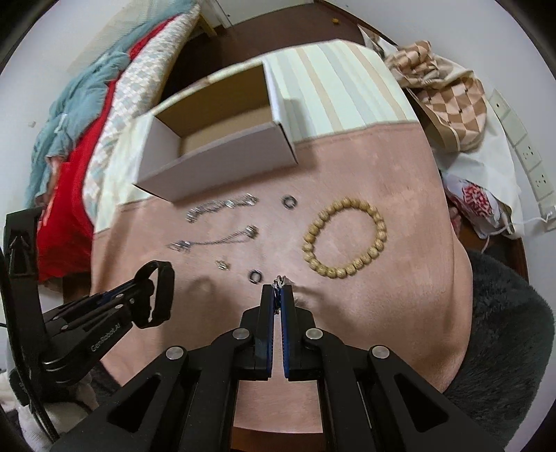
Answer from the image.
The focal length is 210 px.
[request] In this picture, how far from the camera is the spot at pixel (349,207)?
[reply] 7.8 in
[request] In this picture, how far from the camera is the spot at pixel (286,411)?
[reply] 6.6 in
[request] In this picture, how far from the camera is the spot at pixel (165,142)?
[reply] 10.3 in
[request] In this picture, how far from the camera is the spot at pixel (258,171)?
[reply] 9.1 in
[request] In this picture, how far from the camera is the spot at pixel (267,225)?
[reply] 8.7 in
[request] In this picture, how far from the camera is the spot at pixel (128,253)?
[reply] 11.0 in
